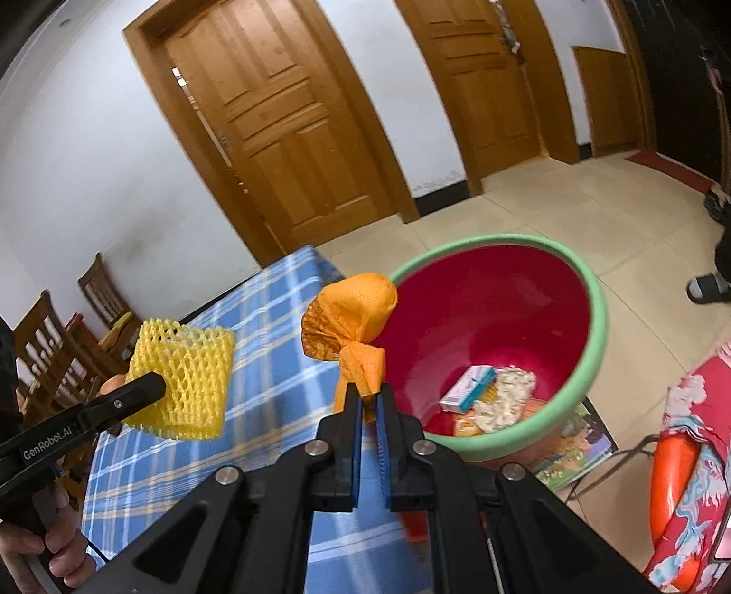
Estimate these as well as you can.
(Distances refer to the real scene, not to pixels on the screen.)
straight-line distance pixel (149, 241) to pixel (553, 233):
221.4 centimeters
pixel (520, 380) depth from viewpoint:
37.8 centimeters
range to pixel (149, 241):
143.3 centimeters
pixel (553, 233) z-depth:
110.1 centimeters
far object pixel (539, 99) vs pixel (224, 302):
Pixel (539, 99)
